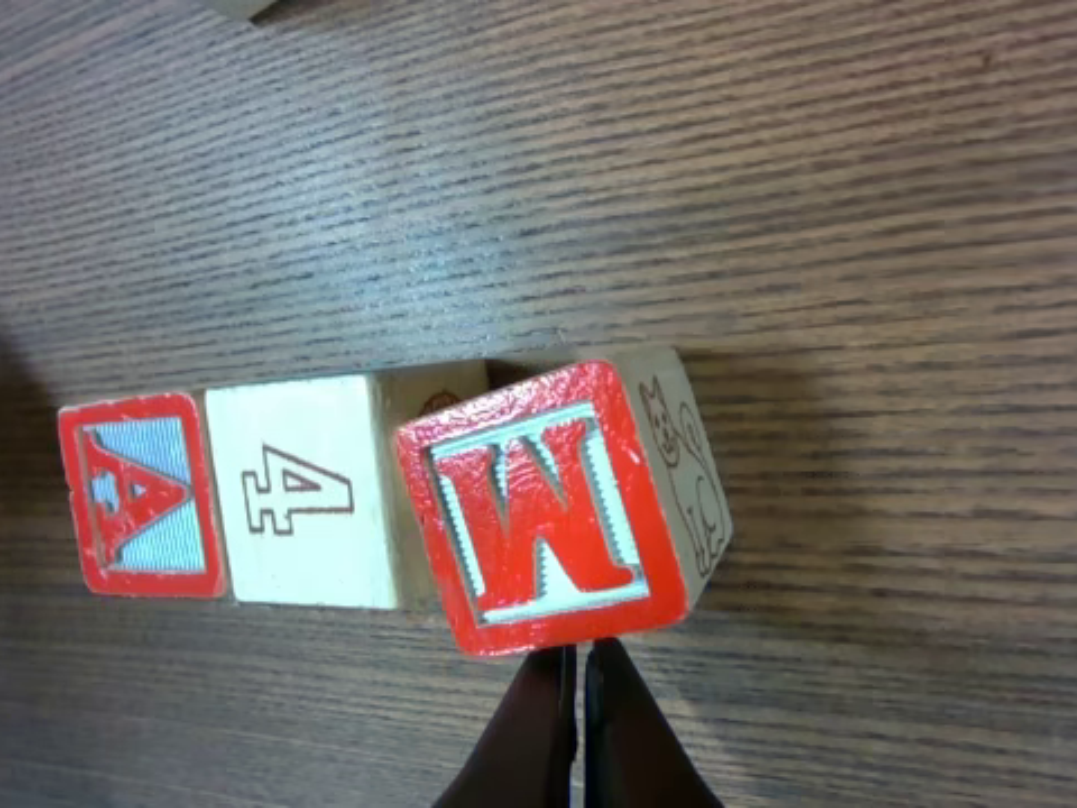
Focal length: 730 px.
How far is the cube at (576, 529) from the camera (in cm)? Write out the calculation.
True span ≈ 2.9 cm
Endpoints: (530, 379), (609, 634)
Span in the image = √((609 - 530)² + (634 - 379)²) = 267 px
Distance = focal length · true span / span in the image = 730 · 2.9 / 267 = 7.9 cm
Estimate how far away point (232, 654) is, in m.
0.144
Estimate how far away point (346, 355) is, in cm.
12.5
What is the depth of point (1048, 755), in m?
0.094
